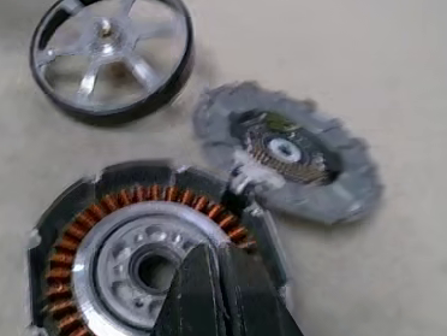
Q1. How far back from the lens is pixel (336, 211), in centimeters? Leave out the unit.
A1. 17.3

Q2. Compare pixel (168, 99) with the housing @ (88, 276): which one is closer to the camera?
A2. housing @ (88, 276)

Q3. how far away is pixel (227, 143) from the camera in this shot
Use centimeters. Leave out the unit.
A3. 18.0

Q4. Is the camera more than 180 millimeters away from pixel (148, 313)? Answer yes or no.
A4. No.

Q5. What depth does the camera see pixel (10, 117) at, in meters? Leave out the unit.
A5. 0.185

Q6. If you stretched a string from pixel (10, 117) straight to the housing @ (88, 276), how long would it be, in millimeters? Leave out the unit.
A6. 87

